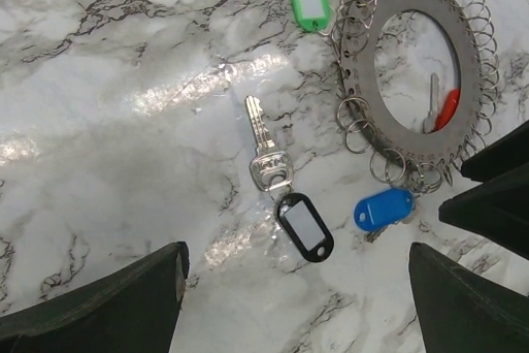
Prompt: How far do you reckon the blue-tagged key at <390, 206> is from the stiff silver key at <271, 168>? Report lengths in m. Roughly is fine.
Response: around 0.09 metres

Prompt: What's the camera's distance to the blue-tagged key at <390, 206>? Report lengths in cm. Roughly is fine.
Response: around 27 centimetres

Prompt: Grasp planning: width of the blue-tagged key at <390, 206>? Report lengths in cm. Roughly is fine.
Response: around 2 centimetres

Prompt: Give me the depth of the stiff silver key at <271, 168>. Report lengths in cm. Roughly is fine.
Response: around 23 centimetres

